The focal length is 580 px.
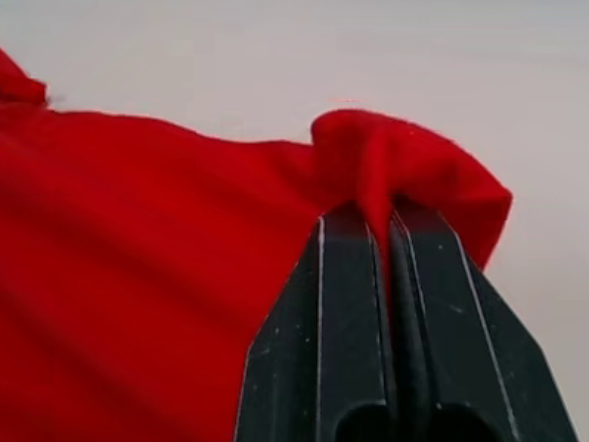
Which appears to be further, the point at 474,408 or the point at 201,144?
the point at 201,144

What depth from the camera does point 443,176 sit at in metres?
0.094

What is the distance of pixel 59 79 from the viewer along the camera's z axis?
34.2 cm

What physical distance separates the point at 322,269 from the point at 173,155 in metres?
0.150

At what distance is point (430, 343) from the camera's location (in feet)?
0.202

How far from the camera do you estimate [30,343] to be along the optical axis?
0.168 metres

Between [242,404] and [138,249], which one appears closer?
[242,404]

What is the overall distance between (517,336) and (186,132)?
183mm

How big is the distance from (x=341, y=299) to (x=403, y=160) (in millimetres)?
32

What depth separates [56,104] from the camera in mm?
317

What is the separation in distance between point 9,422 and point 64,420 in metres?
0.017

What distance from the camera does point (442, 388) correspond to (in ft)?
0.190

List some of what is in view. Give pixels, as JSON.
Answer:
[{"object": "red t-shirt", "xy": [89, 306]}]

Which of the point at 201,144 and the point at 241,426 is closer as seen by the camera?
the point at 241,426

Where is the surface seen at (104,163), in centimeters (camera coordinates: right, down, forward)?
(-7.0, -2.2, 21.7)

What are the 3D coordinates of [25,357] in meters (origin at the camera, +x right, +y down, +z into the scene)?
(-0.073, 0.037, 0.166)

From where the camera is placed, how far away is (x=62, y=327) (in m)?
0.165

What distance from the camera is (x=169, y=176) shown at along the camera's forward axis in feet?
0.673
